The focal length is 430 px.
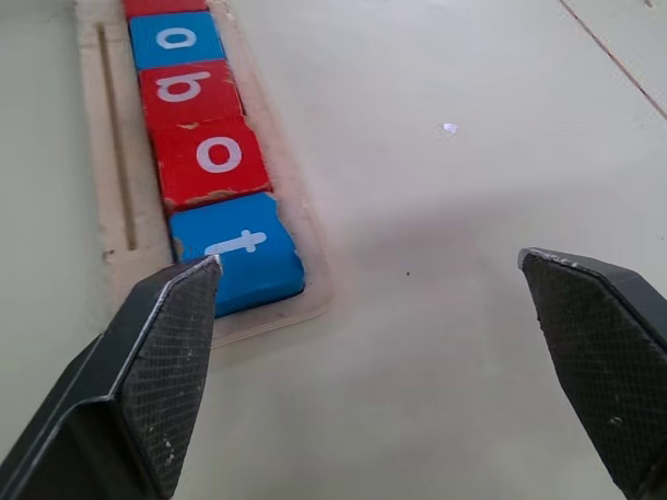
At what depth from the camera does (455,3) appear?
21.1cm

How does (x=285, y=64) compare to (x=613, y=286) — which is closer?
(x=613, y=286)

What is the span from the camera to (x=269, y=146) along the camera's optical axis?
0.149 metres

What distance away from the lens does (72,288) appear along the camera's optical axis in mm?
117

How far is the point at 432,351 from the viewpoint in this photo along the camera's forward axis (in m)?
0.119

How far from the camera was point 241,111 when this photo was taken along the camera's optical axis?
0.466 feet

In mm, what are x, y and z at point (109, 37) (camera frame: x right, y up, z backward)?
(-87, 83, -164)

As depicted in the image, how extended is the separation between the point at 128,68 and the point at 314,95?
0.229 feet

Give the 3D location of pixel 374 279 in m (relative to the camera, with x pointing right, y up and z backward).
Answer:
(0.012, -0.009, -0.131)

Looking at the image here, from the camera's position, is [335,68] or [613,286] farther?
[335,68]

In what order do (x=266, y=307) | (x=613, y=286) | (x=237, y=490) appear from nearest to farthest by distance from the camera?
(x=613, y=286) → (x=237, y=490) → (x=266, y=307)

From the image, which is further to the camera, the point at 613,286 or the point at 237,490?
the point at 237,490

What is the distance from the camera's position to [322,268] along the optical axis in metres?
0.130

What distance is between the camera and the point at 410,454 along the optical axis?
10.6 cm

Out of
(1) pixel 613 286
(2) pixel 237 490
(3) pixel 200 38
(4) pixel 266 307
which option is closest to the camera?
(1) pixel 613 286

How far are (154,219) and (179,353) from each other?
0.226ft

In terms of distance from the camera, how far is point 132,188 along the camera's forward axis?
13.4cm

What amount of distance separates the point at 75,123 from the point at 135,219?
49 mm

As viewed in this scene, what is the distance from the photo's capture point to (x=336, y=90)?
0.171m

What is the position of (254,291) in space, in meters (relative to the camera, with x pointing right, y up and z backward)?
(-0.021, -0.011, -0.114)

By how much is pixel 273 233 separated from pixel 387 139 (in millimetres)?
66

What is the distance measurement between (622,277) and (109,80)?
16.6 centimetres

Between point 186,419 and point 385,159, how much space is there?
0.111 m
